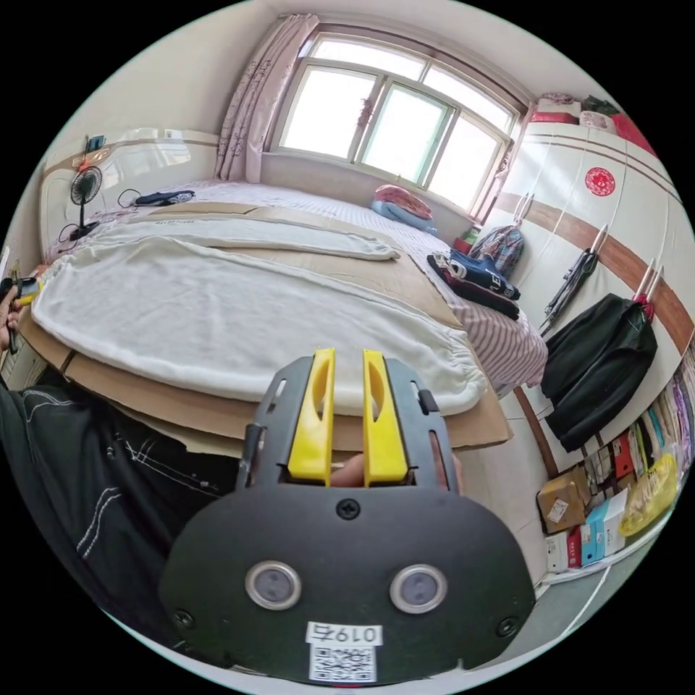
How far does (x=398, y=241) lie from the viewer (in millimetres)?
1290

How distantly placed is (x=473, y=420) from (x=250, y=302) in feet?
1.587

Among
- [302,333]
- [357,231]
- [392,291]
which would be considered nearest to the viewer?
[302,333]

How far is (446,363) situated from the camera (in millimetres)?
393

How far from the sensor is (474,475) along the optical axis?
1.126 meters

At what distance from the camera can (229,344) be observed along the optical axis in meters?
0.274

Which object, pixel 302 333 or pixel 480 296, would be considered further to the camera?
pixel 480 296

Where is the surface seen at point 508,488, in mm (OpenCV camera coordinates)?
(1254, 1079, 1080)

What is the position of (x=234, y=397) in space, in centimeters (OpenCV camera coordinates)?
(-14.6, 5.8, 22.9)

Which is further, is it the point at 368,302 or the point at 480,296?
the point at 480,296

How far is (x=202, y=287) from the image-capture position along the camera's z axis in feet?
1.123

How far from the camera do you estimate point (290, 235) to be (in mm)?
673

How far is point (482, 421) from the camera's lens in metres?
0.343

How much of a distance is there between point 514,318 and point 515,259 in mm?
1800

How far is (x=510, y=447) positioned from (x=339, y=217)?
2.468 m

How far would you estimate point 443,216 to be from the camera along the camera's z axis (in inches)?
108.79

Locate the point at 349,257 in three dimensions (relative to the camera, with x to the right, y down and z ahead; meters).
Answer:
(-0.002, -0.333, 0.676)

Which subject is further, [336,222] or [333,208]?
[333,208]

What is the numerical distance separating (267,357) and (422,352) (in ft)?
0.942

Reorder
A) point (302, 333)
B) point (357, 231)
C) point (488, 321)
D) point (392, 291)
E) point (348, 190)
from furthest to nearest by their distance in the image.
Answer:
point (348, 190)
point (357, 231)
point (488, 321)
point (392, 291)
point (302, 333)

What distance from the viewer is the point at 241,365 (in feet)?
0.840

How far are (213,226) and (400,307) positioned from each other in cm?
75.4

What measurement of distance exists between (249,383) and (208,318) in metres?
0.165
